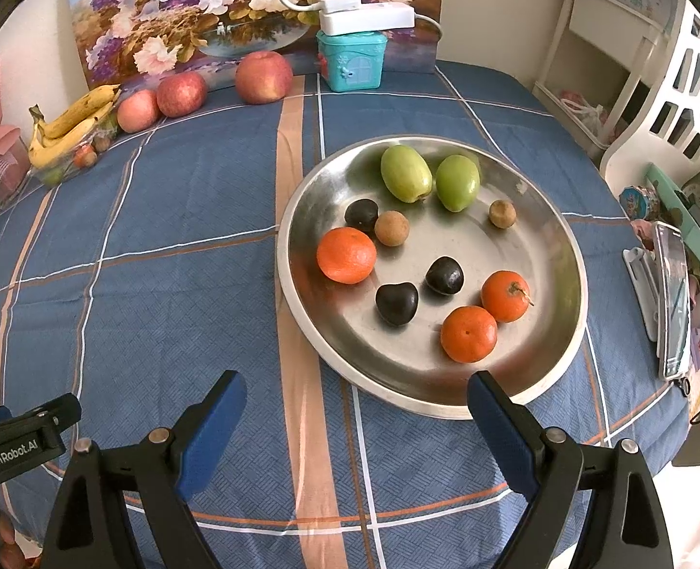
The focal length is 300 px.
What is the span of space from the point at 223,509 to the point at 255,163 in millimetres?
284

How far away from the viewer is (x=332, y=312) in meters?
0.193

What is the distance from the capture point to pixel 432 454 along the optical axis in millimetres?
154

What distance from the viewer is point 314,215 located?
0.215m

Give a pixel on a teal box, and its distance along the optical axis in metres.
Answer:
(351, 60), 0.292 metres

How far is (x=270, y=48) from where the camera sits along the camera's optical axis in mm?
321

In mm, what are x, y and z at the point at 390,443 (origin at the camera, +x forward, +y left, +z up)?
(158, -24, -95)

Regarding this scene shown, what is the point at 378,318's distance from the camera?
0.196 meters

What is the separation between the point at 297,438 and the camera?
159 mm

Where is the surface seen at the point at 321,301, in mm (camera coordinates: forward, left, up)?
(191, 19, -11)

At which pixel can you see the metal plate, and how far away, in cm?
[308,202], 20.8 cm

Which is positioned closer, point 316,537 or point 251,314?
point 316,537

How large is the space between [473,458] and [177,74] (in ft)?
1.766

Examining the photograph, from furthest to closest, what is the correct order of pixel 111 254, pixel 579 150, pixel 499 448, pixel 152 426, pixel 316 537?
pixel 579 150, pixel 111 254, pixel 152 426, pixel 316 537, pixel 499 448

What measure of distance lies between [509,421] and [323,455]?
0.120 m

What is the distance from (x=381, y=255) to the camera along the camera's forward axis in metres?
0.218

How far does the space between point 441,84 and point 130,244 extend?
0.453 meters

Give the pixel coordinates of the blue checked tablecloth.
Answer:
(173, 251)

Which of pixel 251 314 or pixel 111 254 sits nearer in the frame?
pixel 251 314

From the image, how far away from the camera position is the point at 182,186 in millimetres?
252

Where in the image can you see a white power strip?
[366, 16]
